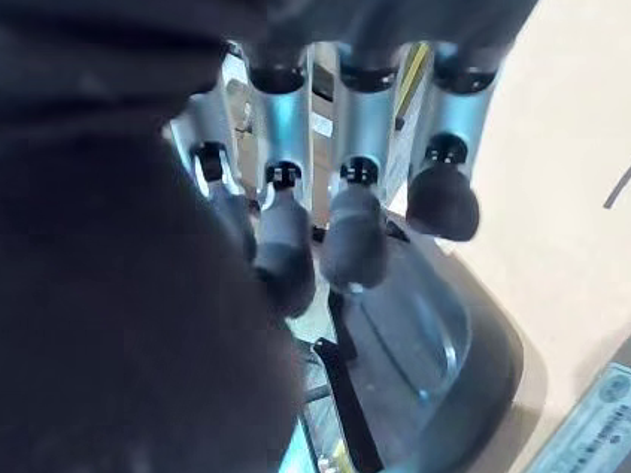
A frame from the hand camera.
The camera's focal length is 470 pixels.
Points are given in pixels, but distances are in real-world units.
Please compute the straight-line distance between pixel 358,15 and pixel 531,196. Use a full sentence.
Answer: The estimated distance from pixel 531,196 to pixel 358,15 is 27.5 cm.
depth check: pixel 349,148 beyond pixel 536,248?
Answer: No.
If I'm looking through this camera, how far away is pixel 493,267? Use a full sentence.
Answer: The distance between the lens and pixel 493,267 is 32.7 cm.
Depth check: is pixel 494,355 in front of pixel 531,196 from the camera's point of view?
Answer: Yes.
Guess how far pixel 518,402 is from the lens. Use a full sentence.
Answer: Looking through the camera, pixel 518,402 is about 27.6 cm away.
Give me the direct distance from pixel 518,402 to pixel 493,267. Use a full sentence.
Answer: The real-world distance between pixel 518,402 and pixel 493,267 is approximately 8.9 cm.
